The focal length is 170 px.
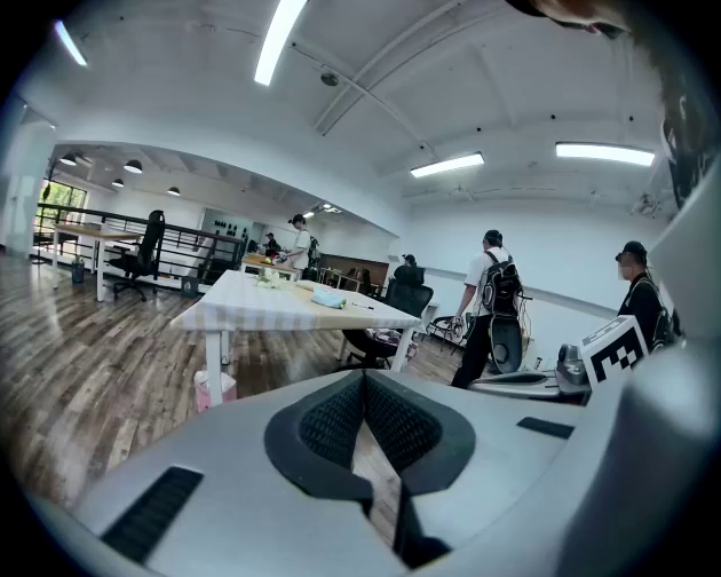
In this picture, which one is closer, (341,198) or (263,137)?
(263,137)

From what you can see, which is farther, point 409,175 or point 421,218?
point 421,218

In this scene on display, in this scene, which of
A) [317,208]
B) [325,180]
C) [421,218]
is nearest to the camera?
[325,180]

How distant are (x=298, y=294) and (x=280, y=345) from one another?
115.5cm

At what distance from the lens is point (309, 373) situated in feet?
4.942

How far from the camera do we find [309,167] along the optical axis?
299.2cm

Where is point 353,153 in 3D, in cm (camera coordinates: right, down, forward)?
(-16.7, -306.8, 334.8)

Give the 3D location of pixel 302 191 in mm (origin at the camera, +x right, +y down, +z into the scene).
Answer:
(-1157, -1943, 3106)

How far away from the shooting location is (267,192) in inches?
187.92

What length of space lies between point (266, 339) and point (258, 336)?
0.128 m

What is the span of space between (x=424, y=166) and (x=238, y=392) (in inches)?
149.85

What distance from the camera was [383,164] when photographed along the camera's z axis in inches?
140.11

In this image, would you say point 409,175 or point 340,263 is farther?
point 340,263

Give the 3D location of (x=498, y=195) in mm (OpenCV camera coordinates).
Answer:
(2890, -1953, 2794)

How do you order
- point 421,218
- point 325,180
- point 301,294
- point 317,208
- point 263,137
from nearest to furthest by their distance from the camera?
point 301,294 < point 263,137 < point 325,180 < point 421,218 < point 317,208

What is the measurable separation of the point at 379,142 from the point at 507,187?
272.8 centimetres

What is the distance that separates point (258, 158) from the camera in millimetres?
2415

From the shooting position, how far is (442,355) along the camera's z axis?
288.5cm

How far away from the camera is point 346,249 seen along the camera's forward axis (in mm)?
6304

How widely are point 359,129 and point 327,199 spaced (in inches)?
60.95

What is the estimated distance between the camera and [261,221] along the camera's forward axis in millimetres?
4984

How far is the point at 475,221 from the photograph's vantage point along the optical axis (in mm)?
3279

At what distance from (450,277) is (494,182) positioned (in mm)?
2226
